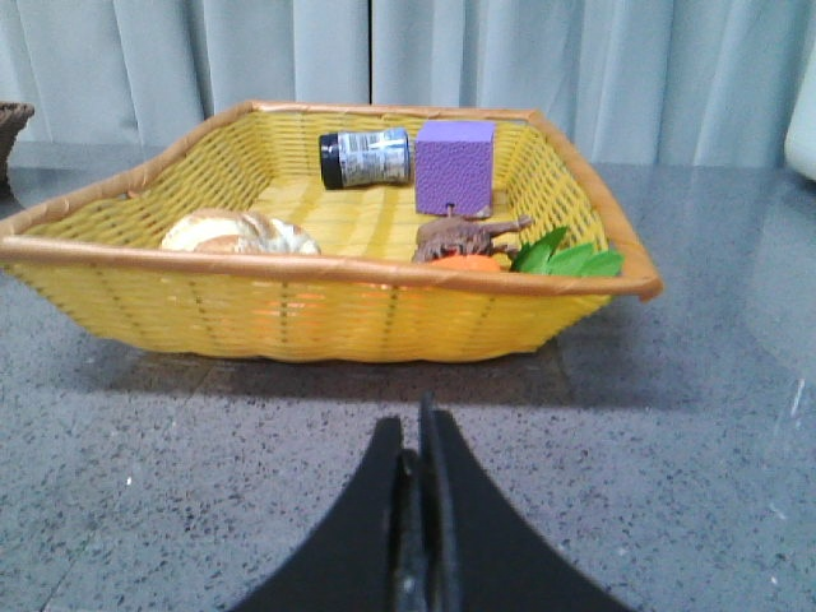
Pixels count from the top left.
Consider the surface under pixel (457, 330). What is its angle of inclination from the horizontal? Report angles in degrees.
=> 60 deg
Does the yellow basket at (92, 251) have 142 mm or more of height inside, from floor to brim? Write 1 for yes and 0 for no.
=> 0
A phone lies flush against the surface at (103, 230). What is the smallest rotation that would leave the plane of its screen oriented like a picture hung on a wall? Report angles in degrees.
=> 32 deg
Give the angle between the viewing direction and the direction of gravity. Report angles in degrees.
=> 64 deg
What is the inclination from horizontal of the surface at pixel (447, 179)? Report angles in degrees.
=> 86 deg
